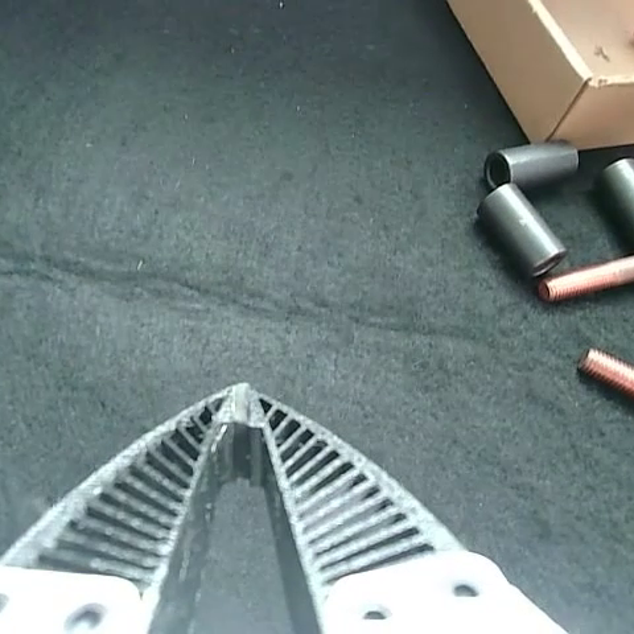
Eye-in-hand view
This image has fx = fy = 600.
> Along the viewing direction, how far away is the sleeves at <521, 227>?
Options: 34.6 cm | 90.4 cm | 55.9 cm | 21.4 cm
21.4 cm
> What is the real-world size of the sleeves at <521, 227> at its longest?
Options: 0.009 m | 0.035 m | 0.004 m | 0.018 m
0.035 m
